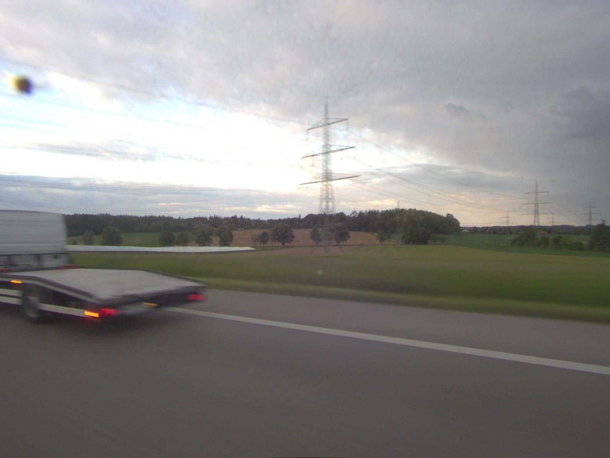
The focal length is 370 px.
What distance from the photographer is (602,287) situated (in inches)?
338

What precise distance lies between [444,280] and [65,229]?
9840 millimetres

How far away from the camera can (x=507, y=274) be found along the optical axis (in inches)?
380

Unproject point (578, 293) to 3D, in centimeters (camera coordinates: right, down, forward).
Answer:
(643, 146, 872)

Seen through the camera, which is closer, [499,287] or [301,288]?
[499,287]

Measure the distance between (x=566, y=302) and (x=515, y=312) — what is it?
7.23 ft

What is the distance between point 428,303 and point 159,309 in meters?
5.79

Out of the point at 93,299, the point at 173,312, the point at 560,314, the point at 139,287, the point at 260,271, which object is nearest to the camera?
the point at 173,312

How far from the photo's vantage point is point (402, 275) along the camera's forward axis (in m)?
11.5

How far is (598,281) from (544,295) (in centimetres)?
137

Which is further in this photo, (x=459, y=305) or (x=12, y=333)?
(x=459, y=305)

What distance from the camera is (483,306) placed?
7.98 m

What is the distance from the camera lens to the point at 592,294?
8575 mm

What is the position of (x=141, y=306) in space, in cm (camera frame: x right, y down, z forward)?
(-217, 99, 497)

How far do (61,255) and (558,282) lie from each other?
11911 mm

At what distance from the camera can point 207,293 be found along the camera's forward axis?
19.6 ft

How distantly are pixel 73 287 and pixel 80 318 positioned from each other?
54cm

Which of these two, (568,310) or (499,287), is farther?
(499,287)

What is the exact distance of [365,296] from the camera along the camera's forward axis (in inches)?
368

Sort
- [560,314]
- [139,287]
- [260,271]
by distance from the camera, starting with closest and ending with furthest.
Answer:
[139,287], [560,314], [260,271]

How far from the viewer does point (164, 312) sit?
533cm

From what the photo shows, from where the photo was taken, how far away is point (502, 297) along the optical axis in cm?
929

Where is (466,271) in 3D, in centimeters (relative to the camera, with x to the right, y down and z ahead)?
(476, 119, 1099)
